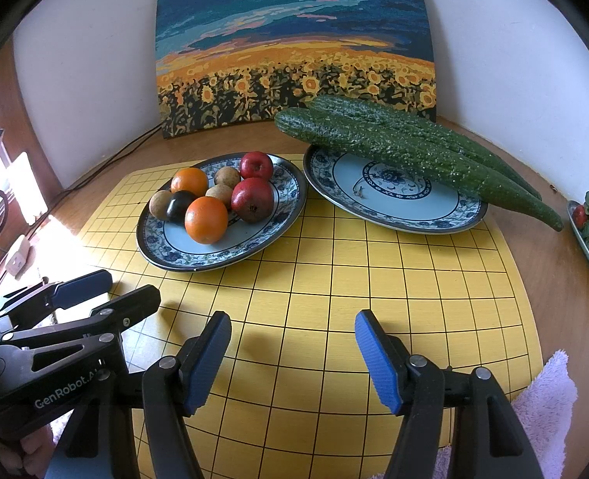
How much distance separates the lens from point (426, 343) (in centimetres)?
10.8

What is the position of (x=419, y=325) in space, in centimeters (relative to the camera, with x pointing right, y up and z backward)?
(7.1, -4.8, -11.6)

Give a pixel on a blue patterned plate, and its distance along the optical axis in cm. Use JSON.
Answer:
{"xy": [158, 240], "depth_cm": 17.1}

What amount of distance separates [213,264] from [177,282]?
0.124ft

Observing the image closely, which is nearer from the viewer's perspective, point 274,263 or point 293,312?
point 293,312

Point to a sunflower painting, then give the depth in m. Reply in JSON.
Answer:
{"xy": [294, 62], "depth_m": 0.302}

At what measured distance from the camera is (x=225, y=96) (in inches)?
13.15

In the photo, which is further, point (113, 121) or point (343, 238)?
point (113, 121)

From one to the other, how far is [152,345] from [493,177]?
269 millimetres

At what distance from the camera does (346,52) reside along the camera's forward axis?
28.7 cm

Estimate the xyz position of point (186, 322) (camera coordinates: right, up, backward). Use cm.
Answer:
(-6.7, -5.0, -13.0)

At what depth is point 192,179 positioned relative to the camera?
0.184 m

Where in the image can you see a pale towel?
(541, 411)

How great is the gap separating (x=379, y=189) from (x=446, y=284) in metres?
0.098

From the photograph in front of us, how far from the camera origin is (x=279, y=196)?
0.639 feet

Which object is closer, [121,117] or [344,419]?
[344,419]

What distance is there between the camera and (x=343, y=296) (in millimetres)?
135

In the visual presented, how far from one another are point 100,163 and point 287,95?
43.3 centimetres

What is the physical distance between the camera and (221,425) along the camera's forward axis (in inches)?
3.46

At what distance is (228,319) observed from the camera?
0.111 meters
